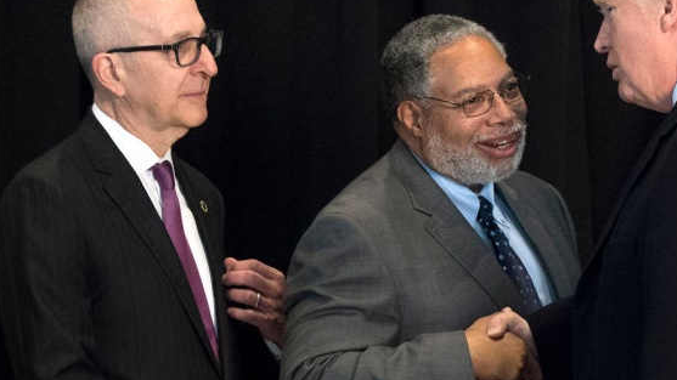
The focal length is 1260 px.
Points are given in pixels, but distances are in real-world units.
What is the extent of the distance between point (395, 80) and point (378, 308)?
645mm

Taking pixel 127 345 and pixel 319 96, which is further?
pixel 319 96

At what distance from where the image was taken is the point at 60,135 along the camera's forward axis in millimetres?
3208

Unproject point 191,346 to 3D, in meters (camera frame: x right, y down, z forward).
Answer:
(-0.32, 0.34, 2.73)

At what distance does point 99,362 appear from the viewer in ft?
8.67

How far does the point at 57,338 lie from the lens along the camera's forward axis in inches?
99.7

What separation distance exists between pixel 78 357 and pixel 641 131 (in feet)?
7.01

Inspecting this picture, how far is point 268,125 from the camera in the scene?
3518 millimetres

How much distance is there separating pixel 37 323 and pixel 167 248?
33 cm

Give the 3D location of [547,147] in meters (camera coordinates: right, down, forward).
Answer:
(0.63, -0.13, 3.78)

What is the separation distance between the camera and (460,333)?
2.52 m

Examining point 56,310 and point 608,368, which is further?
point 56,310

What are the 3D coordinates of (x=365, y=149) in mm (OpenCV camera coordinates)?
(76, -114, 3574)

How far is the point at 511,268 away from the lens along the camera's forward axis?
9.05 ft

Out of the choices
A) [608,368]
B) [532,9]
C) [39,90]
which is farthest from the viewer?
[532,9]

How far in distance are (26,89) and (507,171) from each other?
123 cm

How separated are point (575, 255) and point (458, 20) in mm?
619

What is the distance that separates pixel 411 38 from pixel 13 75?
1.01 metres

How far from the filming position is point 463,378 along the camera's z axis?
248 cm

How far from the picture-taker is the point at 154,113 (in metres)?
2.87

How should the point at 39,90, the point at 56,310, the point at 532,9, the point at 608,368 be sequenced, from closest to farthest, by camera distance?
the point at 608,368, the point at 56,310, the point at 39,90, the point at 532,9

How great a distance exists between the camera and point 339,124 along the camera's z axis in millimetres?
3558
